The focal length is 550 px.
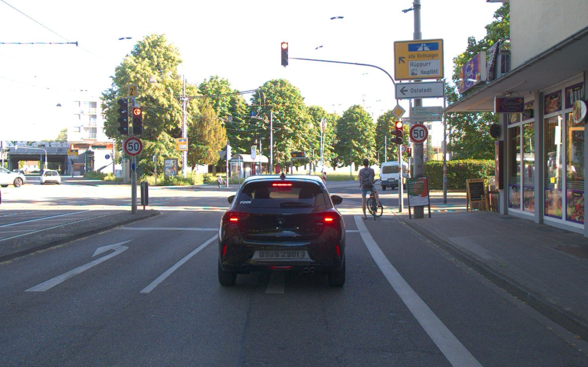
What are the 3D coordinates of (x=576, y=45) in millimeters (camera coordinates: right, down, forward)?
(4454, -2078, 8626)

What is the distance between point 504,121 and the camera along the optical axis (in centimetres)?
1664

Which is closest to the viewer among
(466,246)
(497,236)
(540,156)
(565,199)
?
(466,246)

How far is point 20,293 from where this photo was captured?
680cm

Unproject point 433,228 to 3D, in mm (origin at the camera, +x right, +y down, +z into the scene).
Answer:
(3365, 1050, 13350)

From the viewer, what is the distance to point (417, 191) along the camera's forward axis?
37541 mm

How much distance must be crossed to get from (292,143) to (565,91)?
6559 centimetres

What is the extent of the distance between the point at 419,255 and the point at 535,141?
5921 millimetres

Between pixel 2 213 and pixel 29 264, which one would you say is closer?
pixel 29 264

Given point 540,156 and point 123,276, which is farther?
point 540,156

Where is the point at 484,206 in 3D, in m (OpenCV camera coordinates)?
(6.76, 0.77, 19.51)

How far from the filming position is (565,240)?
10.3 meters

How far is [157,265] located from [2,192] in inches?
544

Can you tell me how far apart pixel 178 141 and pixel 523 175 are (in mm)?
44756

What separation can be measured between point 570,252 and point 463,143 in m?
34.3

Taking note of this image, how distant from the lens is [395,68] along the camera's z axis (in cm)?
1752

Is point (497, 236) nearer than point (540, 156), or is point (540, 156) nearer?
point (497, 236)

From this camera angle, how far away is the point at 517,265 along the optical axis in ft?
26.7

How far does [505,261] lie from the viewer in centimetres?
852

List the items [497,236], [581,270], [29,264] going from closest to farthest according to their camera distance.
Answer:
[581,270]
[29,264]
[497,236]

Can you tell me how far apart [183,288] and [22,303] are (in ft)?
6.04

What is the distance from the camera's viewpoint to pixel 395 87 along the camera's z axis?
1752cm

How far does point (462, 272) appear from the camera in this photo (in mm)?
8423
